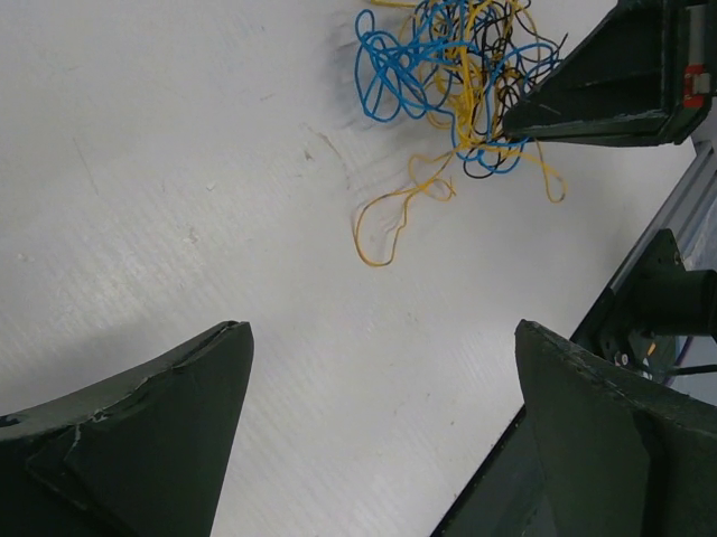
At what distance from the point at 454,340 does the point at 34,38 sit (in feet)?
0.865

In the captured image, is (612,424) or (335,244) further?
(335,244)

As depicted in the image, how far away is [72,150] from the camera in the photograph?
20.2cm

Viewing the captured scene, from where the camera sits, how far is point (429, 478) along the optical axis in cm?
29.4

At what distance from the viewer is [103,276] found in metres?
0.205

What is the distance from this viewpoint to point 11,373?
0.605 ft

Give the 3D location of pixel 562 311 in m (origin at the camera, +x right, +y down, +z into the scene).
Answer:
(0.169, 0.036, 0.391)

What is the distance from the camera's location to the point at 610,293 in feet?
1.456

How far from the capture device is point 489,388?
0.332 metres

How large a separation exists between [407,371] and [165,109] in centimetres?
19.0

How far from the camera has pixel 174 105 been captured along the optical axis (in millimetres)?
227

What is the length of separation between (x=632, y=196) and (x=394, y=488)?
1.250ft

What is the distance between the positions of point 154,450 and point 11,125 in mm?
163

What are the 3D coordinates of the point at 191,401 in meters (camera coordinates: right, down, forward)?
(-0.036, 0.029, 0.107)

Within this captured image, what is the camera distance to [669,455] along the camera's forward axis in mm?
65

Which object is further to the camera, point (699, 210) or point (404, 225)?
point (699, 210)

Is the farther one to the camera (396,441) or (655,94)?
(396,441)

